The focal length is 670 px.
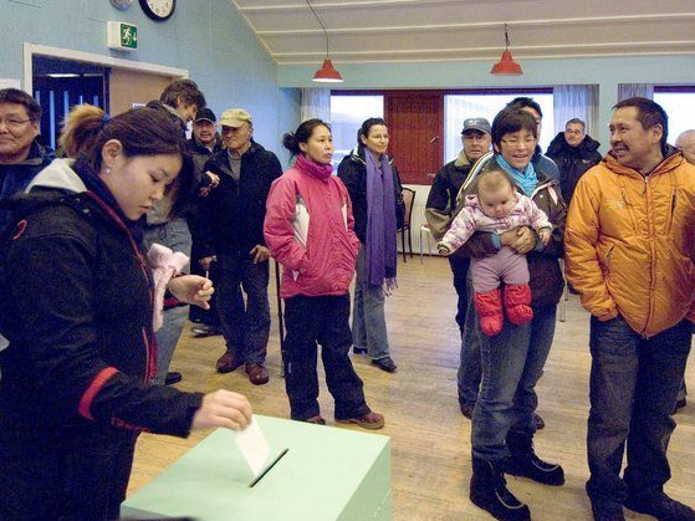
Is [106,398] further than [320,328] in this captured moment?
No

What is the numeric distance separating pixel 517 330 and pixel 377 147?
1.97 metres

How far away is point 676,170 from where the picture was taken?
222cm

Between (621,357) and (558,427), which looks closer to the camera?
(621,357)

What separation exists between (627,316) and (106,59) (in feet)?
16.9

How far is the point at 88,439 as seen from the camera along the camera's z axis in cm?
133

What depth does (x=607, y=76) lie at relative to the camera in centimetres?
739

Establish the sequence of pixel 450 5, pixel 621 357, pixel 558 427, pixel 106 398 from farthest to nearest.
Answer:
pixel 450 5
pixel 558 427
pixel 621 357
pixel 106 398

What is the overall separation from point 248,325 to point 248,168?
38.5 inches

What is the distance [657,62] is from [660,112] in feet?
18.6

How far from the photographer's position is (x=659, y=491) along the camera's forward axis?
2.50 metres

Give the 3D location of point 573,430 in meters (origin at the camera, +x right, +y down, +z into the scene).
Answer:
(1.13, 0.85, 3.31)

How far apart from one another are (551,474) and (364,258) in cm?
180

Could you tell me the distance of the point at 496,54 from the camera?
7756mm

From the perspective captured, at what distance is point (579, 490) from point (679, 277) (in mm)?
1053

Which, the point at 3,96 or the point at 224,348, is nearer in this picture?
the point at 3,96

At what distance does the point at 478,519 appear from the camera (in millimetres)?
2522

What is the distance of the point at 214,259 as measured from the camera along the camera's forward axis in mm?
4167

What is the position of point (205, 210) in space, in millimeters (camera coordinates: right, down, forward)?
(-855, -300, 4062)

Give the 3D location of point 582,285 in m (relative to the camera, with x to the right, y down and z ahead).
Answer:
(0.82, 0.09, 2.31)

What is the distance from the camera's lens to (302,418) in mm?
3276

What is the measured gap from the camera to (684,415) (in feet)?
11.4

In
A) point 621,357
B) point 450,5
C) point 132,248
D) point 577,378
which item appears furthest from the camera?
point 450,5
